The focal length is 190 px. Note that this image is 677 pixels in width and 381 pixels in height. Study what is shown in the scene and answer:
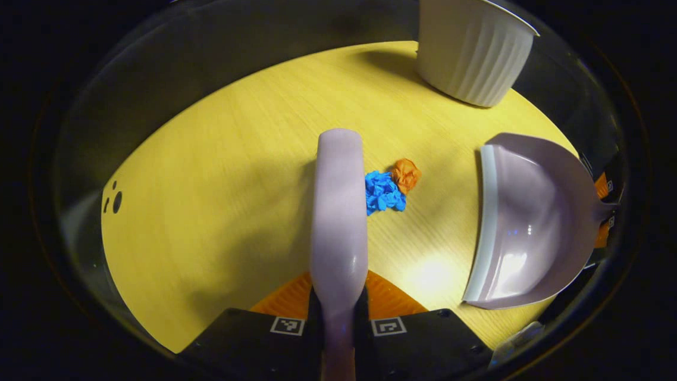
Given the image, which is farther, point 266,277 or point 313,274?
point 266,277

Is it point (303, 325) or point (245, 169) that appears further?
point (245, 169)

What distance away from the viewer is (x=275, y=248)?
175mm

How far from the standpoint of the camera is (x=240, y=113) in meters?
0.254

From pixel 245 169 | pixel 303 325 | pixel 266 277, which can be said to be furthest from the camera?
pixel 245 169

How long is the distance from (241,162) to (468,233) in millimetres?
289

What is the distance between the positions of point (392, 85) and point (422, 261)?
0.989ft

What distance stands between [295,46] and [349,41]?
13.9 centimetres

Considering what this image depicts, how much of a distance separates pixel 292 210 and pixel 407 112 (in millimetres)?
217

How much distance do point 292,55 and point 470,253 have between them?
17.45 inches

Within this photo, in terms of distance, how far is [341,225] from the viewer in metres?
0.116

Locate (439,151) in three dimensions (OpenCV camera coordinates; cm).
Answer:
(12.9, -5.6, 21.5)

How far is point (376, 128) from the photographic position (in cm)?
23.3

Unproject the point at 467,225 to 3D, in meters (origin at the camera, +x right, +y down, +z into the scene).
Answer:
(0.146, 0.046, 0.176)

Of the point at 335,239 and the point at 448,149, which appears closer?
the point at 335,239

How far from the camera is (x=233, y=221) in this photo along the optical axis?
0.187 metres

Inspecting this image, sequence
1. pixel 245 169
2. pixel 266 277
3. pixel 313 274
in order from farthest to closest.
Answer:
1. pixel 245 169
2. pixel 266 277
3. pixel 313 274

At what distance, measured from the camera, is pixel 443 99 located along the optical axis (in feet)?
0.833

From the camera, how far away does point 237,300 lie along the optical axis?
0.495ft

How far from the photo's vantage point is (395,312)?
82 millimetres

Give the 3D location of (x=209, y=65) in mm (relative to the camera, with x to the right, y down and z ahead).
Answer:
(-201, -220, 180)

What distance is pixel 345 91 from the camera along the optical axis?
26.6 cm

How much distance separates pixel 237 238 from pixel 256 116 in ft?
0.651
